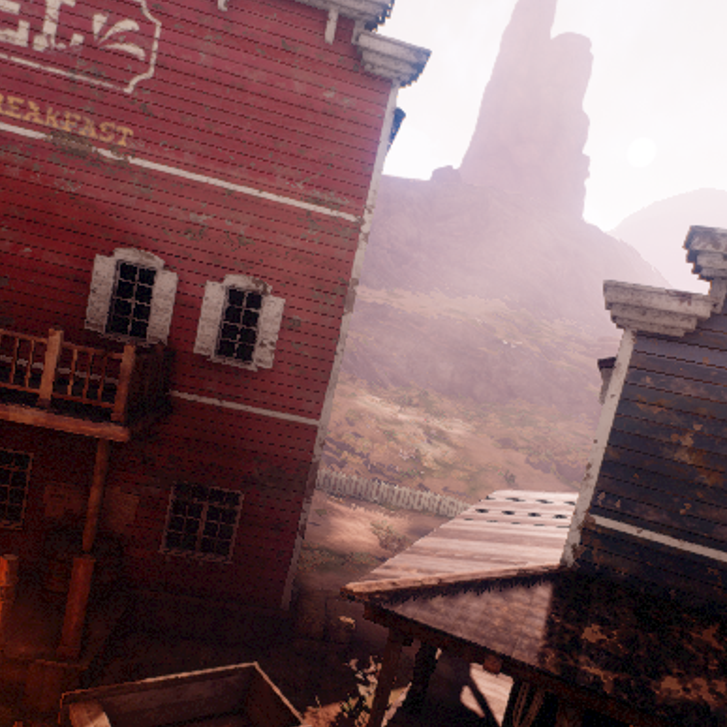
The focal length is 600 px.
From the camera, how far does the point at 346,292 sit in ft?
39.3

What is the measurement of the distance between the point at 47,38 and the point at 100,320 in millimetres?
4819

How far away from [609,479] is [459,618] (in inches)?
115

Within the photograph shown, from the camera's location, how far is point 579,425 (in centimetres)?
4390

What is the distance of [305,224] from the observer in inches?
467

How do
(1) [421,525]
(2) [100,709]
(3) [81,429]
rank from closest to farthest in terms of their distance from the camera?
(2) [100,709]
(3) [81,429]
(1) [421,525]

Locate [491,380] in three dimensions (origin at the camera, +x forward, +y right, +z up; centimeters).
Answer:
(4840, 1031, -156)

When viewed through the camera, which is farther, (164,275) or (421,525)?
(421,525)

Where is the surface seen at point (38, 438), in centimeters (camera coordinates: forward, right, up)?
(1145, -617, -148)

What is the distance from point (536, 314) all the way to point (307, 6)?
55.3 m

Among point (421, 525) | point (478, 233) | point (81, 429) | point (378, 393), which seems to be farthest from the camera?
point (478, 233)

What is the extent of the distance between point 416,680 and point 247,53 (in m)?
11.3

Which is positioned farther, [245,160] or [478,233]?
[478,233]

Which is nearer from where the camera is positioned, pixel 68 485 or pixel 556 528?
pixel 556 528

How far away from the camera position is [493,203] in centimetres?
7649

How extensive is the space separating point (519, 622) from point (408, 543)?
1439cm

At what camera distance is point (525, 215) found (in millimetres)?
77716

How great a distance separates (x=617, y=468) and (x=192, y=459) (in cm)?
781

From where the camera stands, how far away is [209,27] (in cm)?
1158

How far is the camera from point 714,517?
7416mm

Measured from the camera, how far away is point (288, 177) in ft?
38.7

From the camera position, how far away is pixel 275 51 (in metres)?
11.7

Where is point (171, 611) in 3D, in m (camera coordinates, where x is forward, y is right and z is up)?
(11.93, -3.95, -5.14)
